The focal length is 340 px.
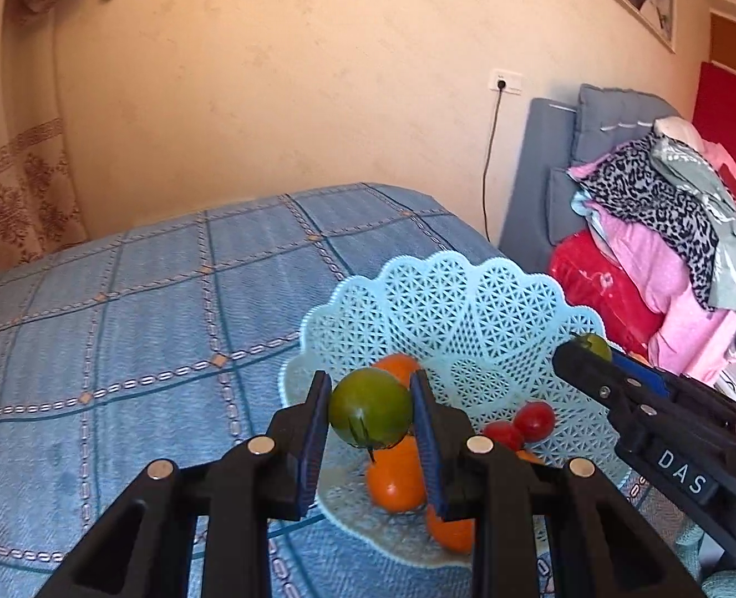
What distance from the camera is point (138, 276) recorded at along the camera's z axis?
317 mm

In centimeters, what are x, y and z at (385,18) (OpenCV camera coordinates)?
(5.3, -87.7, 79.8)

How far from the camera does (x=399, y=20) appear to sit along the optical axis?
81.4 cm

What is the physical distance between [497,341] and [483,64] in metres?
1.23

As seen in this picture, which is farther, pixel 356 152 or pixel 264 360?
pixel 356 152

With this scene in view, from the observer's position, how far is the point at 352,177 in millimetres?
1120

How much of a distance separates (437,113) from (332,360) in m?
1.15

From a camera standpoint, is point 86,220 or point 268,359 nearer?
point 268,359

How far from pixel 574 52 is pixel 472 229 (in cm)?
150.3

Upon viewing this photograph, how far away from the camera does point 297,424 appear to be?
87mm

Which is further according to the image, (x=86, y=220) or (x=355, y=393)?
(x=86, y=220)

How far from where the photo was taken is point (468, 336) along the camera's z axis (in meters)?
0.26

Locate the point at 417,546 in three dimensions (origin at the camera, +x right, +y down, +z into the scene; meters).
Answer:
(0.022, 0.111, 0.122)

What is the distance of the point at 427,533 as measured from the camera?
134 millimetres

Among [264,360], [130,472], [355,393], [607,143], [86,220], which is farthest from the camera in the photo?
[607,143]

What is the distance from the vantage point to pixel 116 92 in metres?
0.63

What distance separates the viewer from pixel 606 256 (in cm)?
111.0

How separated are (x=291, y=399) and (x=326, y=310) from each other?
0.224 feet

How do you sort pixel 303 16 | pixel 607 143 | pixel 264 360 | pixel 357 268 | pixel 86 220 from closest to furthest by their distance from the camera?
pixel 264 360 < pixel 357 268 < pixel 303 16 < pixel 86 220 < pixel 607 143

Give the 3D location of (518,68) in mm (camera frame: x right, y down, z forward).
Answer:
(610, -933, 1052)

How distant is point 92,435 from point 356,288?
0.23 metres

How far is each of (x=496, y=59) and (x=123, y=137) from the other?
51.79 inches

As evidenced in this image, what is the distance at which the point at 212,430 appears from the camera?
20.2cm
